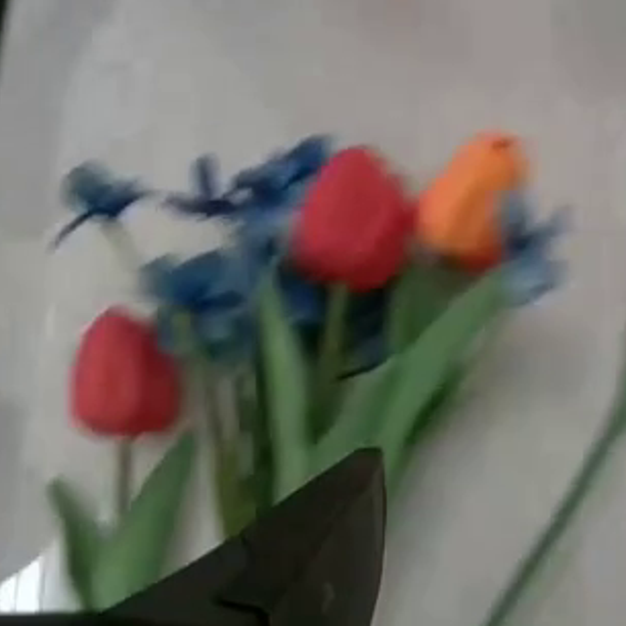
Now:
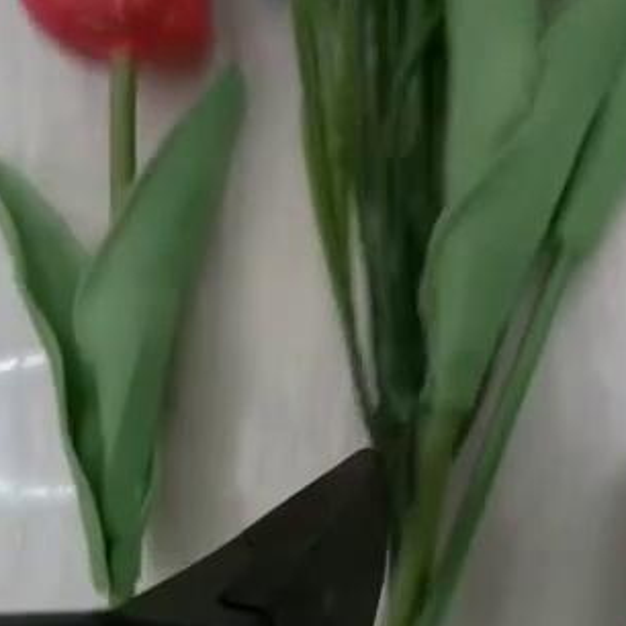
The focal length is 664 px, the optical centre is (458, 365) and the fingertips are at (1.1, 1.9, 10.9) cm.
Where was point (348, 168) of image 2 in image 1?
[241, 488]
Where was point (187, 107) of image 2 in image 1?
[166, 448]
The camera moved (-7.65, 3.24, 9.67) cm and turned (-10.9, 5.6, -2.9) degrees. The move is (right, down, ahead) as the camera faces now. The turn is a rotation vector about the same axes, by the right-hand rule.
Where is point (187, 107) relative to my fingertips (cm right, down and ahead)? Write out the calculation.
Same point in image 1: (166, 448)
Lens distortion: small
With the camera's turn undone = (166, 448) rotated by (10.9, -5.6, 2.9) degrees = (85, 305)
Parallax in y = 305 - 107 = 198 px
Pixels from centre = 305 - 365 = -60 px
Depth = (focal length * move down - pixels from centre * move ahead) / parallax = (664 * 3.24 - (-60) * 9.67) / 198 = (2151.36 - (-580.2)) / 198 = 2731.56 / 198 = 13.8 cm
Right of the camera = (x - centre x) * depth / focal length = (187 - 458) * 13.8 / 664 = -5.6 cm
Down from the camera = (y - centre y) * depth / focal length = (107 - 365) * 13.8 / 664 = -5.4 cm
From the fingertips = (right, down, depth) - fingertips = (-5.6, -5.4, 13.8) - (1.1, 1.9, 10.9) = (-6.7, -7.3, 2.9) cm
Between the fingers? no
